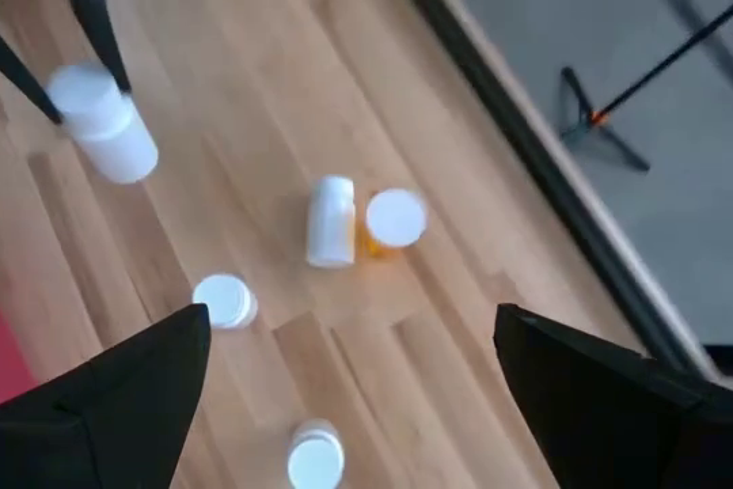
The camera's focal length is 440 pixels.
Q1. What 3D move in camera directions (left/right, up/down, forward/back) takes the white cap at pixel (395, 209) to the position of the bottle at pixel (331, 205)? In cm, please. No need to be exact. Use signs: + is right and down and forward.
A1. (-5, -1, 3)

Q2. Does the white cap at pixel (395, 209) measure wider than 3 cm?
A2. Yes.

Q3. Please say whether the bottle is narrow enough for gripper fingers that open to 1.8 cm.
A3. No.

